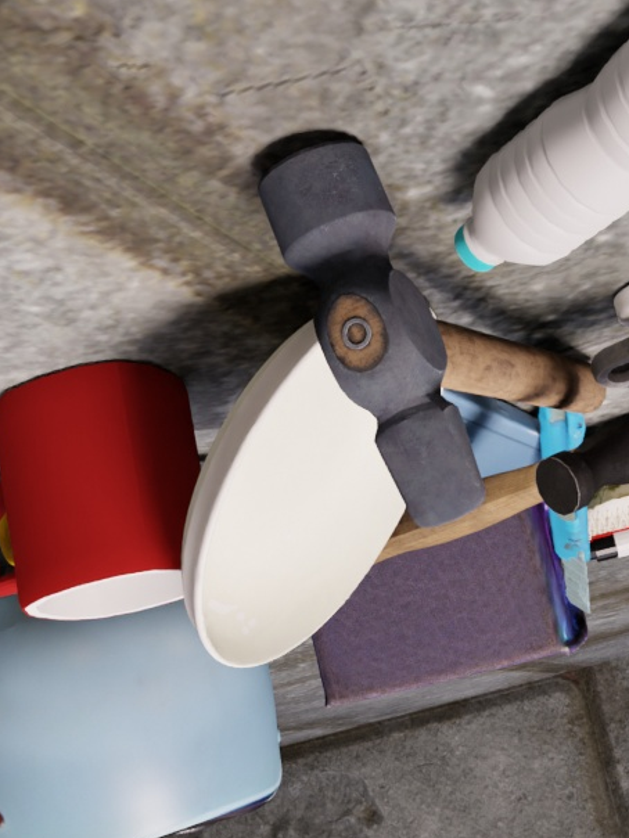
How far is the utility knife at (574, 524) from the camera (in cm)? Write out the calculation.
Opposite edges: (561, 409), (567, 600)
True size parallel to the image plane ≈ 12.0 cm
Apparent size = √((567 - 561)² + (600 - 409)²) = 191 px
Focal length ≈ 1270 px
Distance from the camera = focal length · true size / apparent size = 1270 · 12.0 / 191 = 79.8 cm
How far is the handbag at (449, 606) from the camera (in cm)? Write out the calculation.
Opposite edges: (316, 660), (561, 576)
True size parallel to the image plane ≈ 19.1 cm
Apparent size = √((561 - 316)² + (660 - 576)²) = 259 px
Distance from the camera = focal length · true size / apparent size = 1270 · 19.1 / 259 = 93.7 cm
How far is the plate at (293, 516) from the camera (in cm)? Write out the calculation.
Opposite edges: (361, 407), (207, 652)
True size parallel to the image plane ≈ 13.0 cm
Apparent size = √((361 - 207)² + (652 - 407)²) = 289 px
Distance from the camera = focal length · true size / apparent size = 1270 · 13.0 / 289 = 57.1 cm
